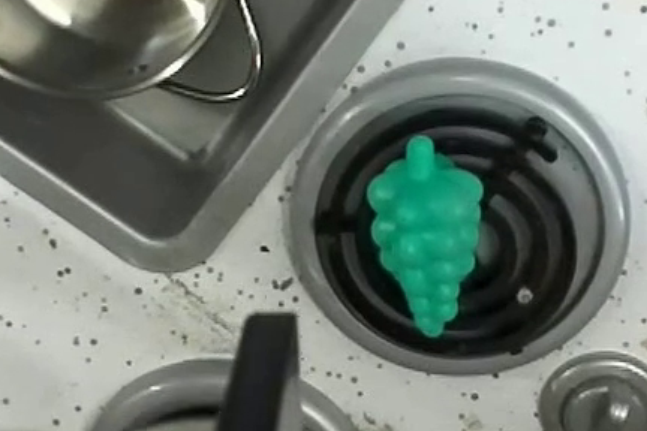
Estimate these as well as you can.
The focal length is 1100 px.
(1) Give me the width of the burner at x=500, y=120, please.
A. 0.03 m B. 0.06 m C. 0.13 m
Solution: C.
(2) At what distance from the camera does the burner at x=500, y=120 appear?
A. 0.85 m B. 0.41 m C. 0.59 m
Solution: B.
